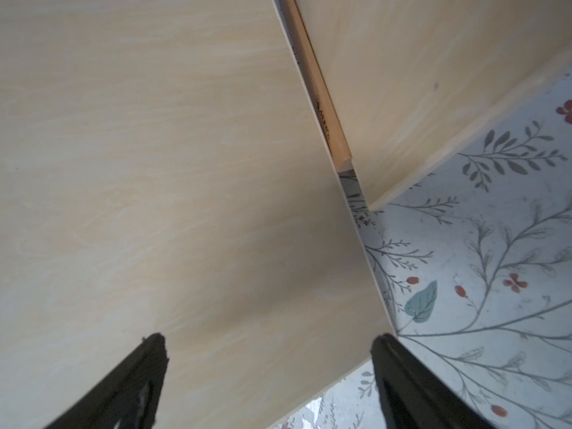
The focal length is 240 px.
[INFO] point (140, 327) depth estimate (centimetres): 14
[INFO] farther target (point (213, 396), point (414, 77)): point (213, 396)
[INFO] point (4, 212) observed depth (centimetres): 11
